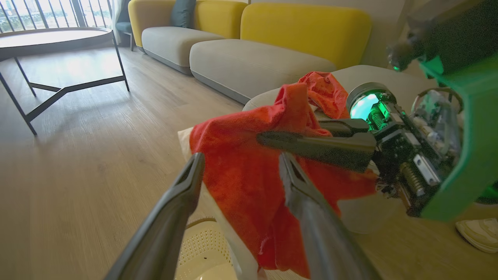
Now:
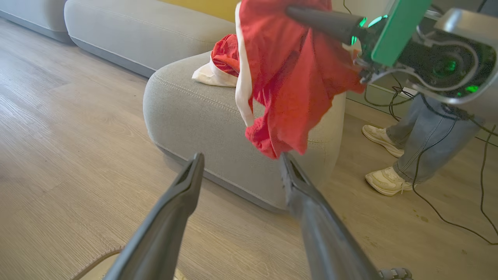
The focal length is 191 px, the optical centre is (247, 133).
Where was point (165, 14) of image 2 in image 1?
[259, 53]
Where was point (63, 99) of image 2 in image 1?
[183, 114]
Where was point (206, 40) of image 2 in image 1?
[292, 73]
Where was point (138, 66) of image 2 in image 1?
[235, 94]
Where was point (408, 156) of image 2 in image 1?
out of view
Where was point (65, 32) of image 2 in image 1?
[188, 67]
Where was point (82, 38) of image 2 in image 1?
[198, 71]
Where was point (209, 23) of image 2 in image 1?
[294, 58]
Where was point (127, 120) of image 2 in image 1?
hidden
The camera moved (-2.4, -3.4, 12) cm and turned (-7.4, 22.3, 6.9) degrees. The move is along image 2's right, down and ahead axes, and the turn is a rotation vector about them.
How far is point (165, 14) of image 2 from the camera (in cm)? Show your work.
In image 1: (259, 53)
Lens distortion: small
Corrected for the turn = (259, 53) rotated by (7.4, -22.3, -6.9) degrees = (167, 19)
Shift in y = 19 − 14 = 5 px, too small to triangulate
Estimated depth ≈ 105.7 cm
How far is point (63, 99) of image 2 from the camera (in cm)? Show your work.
In image 1: (183, 114)
Lens distortion: too large to triangulate
Estimated depth ≈ 89.0 cm
